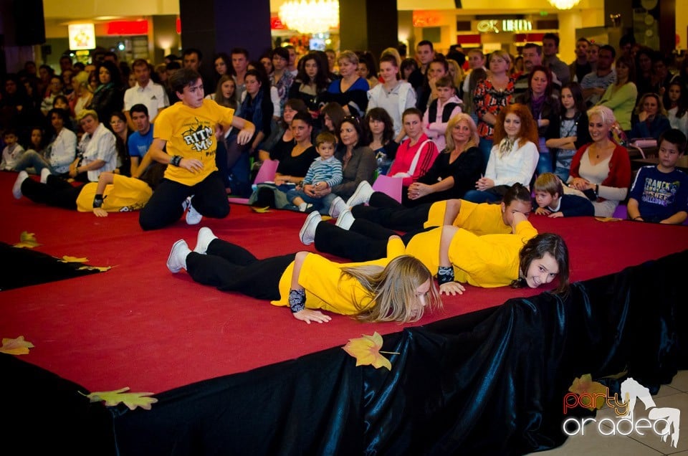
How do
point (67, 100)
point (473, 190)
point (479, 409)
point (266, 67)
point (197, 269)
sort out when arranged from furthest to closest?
point (67, 100) → point (266, 67) → point (473, 190) → point (197, 269) → point (479, 409)

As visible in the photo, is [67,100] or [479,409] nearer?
[479,409]

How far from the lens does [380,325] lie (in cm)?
323

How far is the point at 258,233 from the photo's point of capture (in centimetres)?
527

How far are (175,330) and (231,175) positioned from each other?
4377mm

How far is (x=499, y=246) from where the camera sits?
12.3 feet

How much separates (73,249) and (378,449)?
2.82 meters

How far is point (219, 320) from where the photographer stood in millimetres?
3422

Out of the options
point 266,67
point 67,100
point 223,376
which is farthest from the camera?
point 67,100

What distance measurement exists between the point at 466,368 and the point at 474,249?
691mm

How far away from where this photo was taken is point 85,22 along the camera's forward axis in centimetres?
2109

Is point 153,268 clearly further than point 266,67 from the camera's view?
No

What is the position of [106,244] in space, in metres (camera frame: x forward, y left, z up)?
(5.12, 1.53, -0.11)

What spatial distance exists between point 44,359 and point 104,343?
0.83ft

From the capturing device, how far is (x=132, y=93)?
890 cm

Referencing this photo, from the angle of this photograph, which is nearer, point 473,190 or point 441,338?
point 441,338

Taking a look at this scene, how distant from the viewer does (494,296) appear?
3.62 m

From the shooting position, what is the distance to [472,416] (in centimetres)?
316

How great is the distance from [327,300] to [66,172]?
19.6 ft

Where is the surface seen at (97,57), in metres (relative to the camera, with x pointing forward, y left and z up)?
(13.64, 4.23, 2.94)

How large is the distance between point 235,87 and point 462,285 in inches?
185

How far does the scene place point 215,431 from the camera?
2.57 meters

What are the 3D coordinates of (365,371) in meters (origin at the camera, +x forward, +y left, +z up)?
(2.92, -0.08, -0.53)
